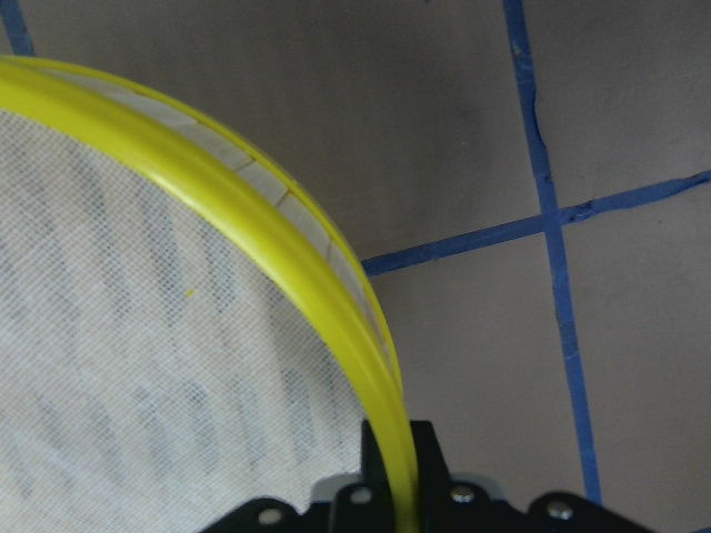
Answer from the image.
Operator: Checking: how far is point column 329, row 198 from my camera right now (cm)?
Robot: 27.4
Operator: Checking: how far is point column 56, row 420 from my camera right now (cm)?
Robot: 17.0
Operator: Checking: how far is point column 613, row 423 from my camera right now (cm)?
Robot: 31.9
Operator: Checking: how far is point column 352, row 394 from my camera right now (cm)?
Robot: 16.0
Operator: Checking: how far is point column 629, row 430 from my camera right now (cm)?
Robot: 32.1
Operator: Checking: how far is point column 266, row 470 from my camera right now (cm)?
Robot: 17.3
